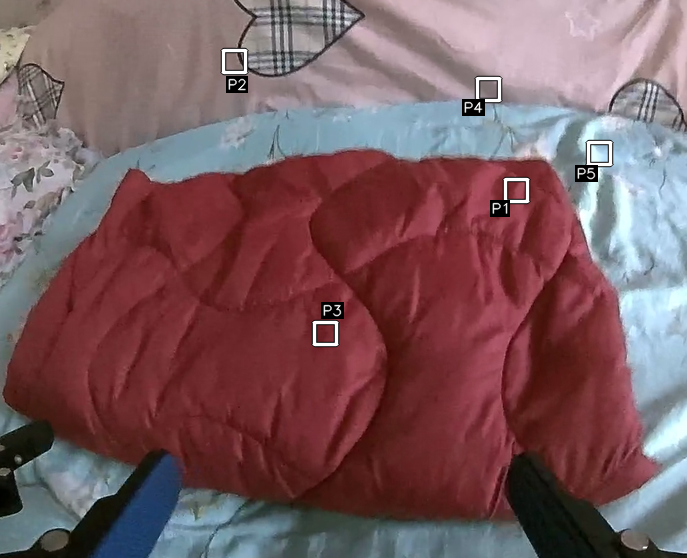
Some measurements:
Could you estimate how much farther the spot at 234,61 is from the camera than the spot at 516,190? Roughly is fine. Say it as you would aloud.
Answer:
twenty-six centimetres
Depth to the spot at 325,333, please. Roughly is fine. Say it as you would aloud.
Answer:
twenty-three centimetres
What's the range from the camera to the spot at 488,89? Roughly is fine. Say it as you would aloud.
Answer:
fifty-five centimetres
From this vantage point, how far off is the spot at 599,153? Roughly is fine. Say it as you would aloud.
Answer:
forty-eight centimetres
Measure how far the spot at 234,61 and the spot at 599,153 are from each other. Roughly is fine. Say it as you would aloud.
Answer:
fifty-five centimetres
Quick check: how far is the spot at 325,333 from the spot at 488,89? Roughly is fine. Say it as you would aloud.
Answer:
fifty-one centimetres
